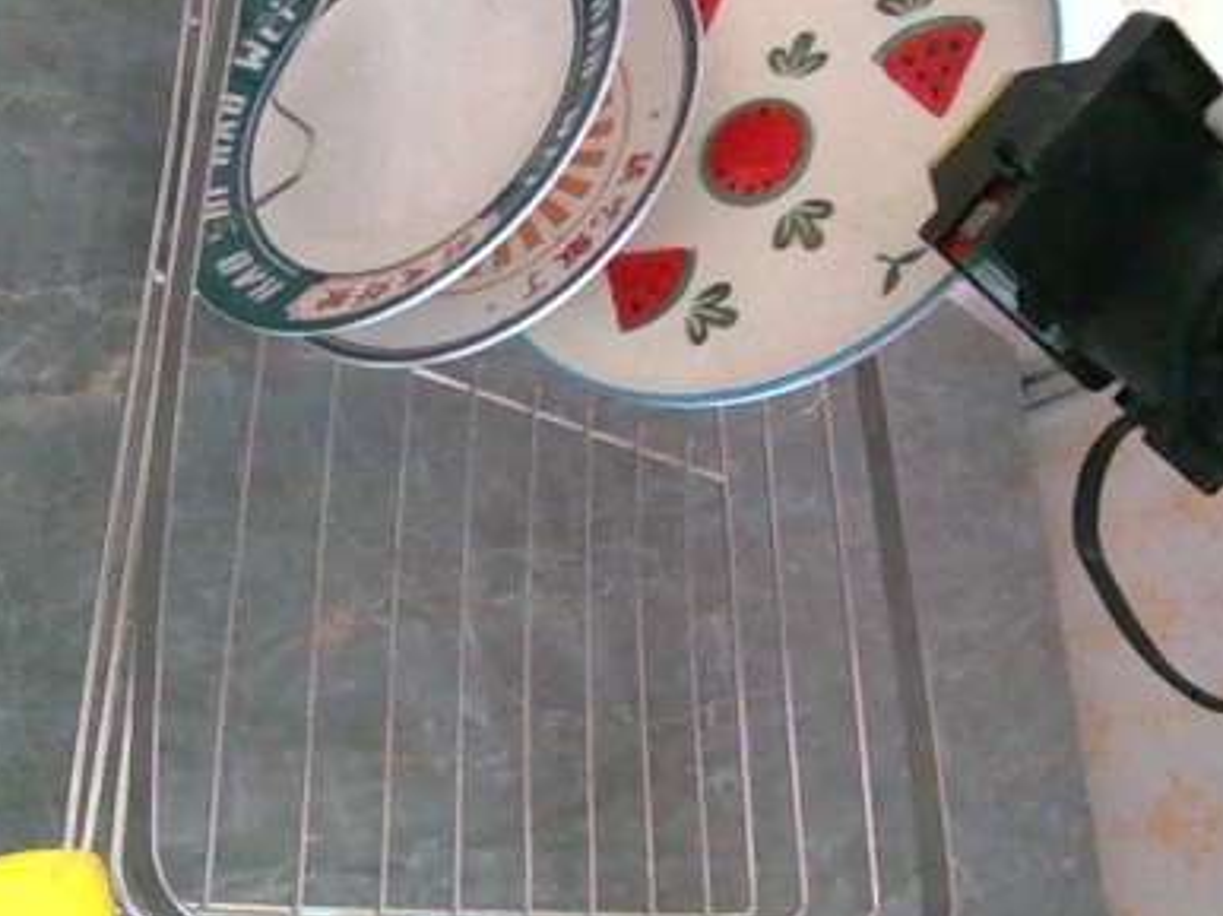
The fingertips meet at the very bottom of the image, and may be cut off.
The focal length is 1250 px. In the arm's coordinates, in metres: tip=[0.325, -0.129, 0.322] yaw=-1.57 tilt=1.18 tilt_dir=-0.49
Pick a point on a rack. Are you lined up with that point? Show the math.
Rack: pixel (483, 654)
Where the gripper would land if it went straight down: left of the picture
Error right in the picture ~ 0.214 m
Error up in the picture ~ 0.150 m
Picture right, in the arm's axes = (cos(yaw), sin(yaw)) = (cos(-1.57), sin(-1.57)) = (0.001, -1.000)
Picture up, in the arm's axes = (-sin(yaw), cos(yaw)) = (1.000, 0.001)
Move = error right * picture right + error up * picture up = 0.214 * (0.001, -1.000) + 0.150 * (1.000, 0.001) = (0.150, -0.214) m
New position = tip + move = (0.325, -0.129) + (0.150, -0.214) = (0.475, -0.343) m
Length of the move = sqrt(0.150**2 + (-0.214)**2) = 0.261 m
Lined up (within 0.02 m)? 0.261 >= 0.02, so no
